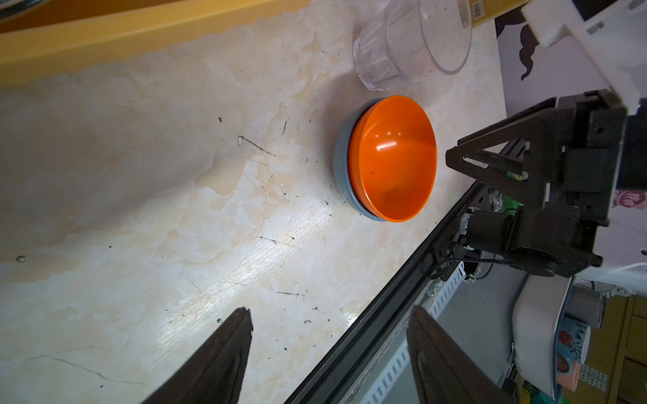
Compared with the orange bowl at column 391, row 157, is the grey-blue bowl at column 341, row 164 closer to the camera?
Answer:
yes
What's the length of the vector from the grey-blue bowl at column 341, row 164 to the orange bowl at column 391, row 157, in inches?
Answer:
3.2
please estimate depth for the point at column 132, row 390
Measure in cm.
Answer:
16.3
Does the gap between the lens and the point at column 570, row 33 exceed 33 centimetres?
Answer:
no
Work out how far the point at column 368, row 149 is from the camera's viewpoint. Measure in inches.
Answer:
9.9
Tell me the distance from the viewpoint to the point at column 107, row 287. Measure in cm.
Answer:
15.2
